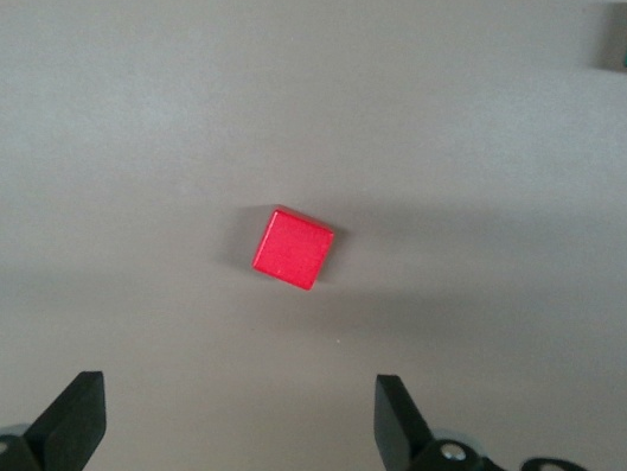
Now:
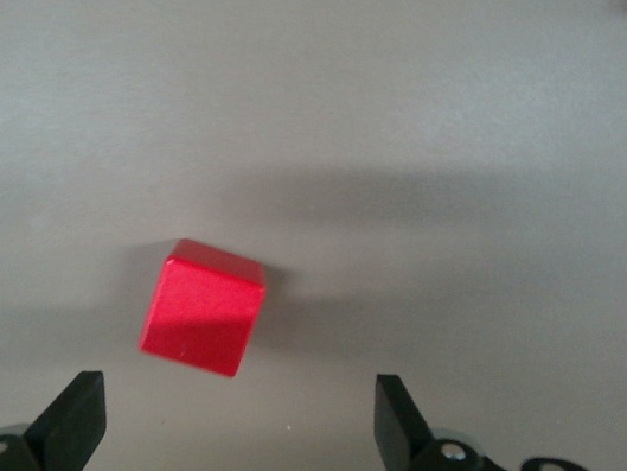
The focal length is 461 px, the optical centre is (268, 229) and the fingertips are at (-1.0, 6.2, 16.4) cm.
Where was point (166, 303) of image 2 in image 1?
[272, 239]
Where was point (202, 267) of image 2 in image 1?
[294, 218]
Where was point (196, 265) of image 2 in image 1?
[291, 216]
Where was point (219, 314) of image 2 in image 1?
[303, 248]
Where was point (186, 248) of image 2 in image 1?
[282, 208]
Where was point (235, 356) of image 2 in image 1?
[312, 276]
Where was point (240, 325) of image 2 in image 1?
[316, 256]
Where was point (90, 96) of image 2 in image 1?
[225, 108]
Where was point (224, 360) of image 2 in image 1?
[304, 278]
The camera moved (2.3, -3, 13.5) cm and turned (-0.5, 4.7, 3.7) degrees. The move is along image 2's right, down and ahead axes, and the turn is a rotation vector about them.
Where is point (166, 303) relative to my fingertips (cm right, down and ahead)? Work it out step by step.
Same point in image 1: (272, 239)
Lens distortion: small
Corrected for the turn = (272, 239) rotated by (0.5, -4.7, -3.7) degrees = (235, 236)
Shift in x = 235 - 166 = 69 px
Pixels from centre = 235 - 268 = -33 px
Depth = (focal length × move right - pixels from centre × move ahead) / shift = (461 × 2.3 - (-33) × 13.5) / 69 = (1060.3 - (-445.5)) / 69 = 1505.8 / 69 = 21.8 cm
Right of the camera = (x - centre x) × depth / focal length = (166 - 268) × 21.8 / 461 = -4.8 cm
Down from the camera = (y - centre y) × depth / focal length = (303 - 229) × 21.8 / 461 = 3.5 cm
Offset = (right, down, depth) - fingertips = (-4.8, 3.5, 21.8) - (-1.0, 6.2, 16.4) = (-3.8, -2.7, 5.4) cm
Is that point where the fingertips would close? no
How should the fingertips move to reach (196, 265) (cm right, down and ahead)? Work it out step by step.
Same point in image 1: (291, 216)
Lens distortion: small
Corrected for the turn = (291, 216) rotated by (0.5, -4.7, -3.7) degrees = (252, 212)
Shift in x = 252 - 196 = 56 px
Pixels from centre = 252 - 268 = -16 px
Depth = (focal length × move right - pixels from centre × move ahead) / shift = (461 × 2.3 - (-16) × 13.5) / 56 = (1060.3 - (-216)) / 56 = 1276.3 / 56 = 22.8 cm
Right of the camera = (x - centre x) × depth / focal length = (196 - 268) × 22.8 / 461 = -3.6 cm
Down from the camera = (y - centre y) × depth / focal length = (265 - 229) × 22.8 / 461 = 1.8 cm
Offset = (right, down, depth) - fingertips = (-3.6, 1.8, 22.8) - (-1.0, 6.2, 16.4) = (-2.6, -4.4, 6.4) cm
Is that point where the fingertips would close? no
